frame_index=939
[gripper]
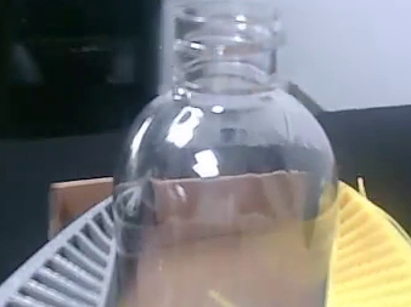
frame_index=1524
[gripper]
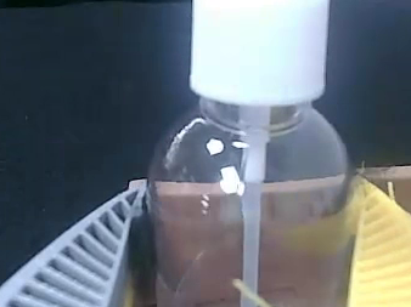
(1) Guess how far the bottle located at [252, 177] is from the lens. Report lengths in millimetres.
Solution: 98 mm
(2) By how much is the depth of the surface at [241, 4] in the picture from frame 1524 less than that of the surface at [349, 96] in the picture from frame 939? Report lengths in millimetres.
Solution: 1058 mm
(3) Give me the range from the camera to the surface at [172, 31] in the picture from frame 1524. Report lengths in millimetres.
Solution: 343 mm
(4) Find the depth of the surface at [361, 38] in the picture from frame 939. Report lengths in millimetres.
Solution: 1082 mm
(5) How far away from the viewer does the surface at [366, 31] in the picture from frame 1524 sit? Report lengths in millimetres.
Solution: 354 mm
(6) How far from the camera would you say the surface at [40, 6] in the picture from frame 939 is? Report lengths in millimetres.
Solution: 1744 mm
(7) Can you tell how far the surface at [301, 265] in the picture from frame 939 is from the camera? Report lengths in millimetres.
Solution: 96 mm
